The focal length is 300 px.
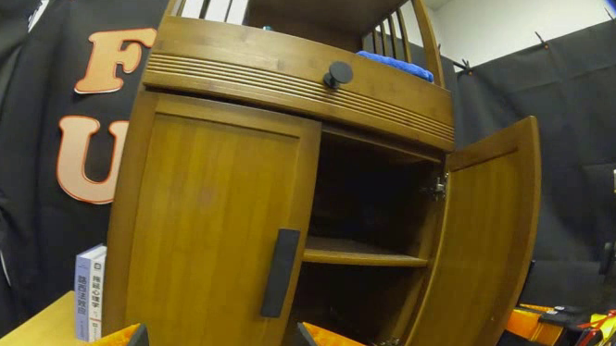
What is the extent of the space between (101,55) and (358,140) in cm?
91.5

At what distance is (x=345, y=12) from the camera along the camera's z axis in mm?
800

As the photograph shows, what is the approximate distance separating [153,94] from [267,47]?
0.190 metres

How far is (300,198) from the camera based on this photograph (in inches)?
16.59

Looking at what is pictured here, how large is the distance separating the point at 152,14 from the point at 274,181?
3.147ft

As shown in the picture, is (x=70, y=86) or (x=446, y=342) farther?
(x=70, y=86)

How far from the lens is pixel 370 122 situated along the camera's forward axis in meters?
0.457

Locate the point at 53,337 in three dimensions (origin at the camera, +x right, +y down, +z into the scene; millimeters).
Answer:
(-505, 409, 356)

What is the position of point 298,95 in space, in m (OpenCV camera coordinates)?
(-0.009, -0.127, 0.420)

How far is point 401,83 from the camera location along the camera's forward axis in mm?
495

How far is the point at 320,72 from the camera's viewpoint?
44.0 centimetres

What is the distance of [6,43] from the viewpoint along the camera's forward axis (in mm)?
502

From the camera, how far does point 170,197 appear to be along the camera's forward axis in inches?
13.80

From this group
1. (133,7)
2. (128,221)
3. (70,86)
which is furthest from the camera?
(133,7)

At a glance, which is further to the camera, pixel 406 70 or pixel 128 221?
pixel 406 70

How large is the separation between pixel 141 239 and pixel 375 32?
0.935 metres

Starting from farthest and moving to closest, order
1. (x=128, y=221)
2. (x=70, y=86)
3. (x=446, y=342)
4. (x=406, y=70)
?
(x=70, y=86), (x=406, y=70), (x=446, y=342), (x=128, y=221)

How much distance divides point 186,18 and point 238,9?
6.17 inches

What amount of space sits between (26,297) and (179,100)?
100.7 centimetres

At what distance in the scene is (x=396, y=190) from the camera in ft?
2.095

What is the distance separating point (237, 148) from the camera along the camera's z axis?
0.390m

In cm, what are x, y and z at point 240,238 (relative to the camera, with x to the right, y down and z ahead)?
(-8.9, 10.1, 38.4)

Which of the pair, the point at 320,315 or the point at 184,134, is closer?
the point at 184,134
